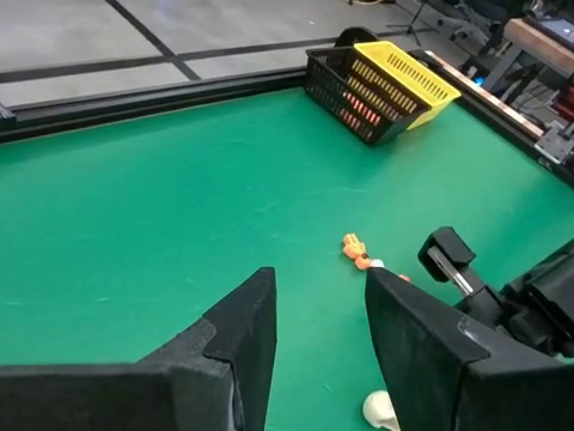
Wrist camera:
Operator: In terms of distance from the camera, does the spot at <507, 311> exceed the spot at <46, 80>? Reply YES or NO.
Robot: NO
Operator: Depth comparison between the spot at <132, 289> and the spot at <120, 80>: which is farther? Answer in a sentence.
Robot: My answer is the spot at <120, 80>.
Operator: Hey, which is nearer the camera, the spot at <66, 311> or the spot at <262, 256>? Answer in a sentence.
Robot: The spot at <66, 311> is closer to the camera.
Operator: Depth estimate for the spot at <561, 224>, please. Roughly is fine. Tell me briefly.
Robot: Estimated at 544 millimetres.
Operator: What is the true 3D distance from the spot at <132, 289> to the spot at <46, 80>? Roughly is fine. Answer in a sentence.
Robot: They're about 1595 millimetres apart.
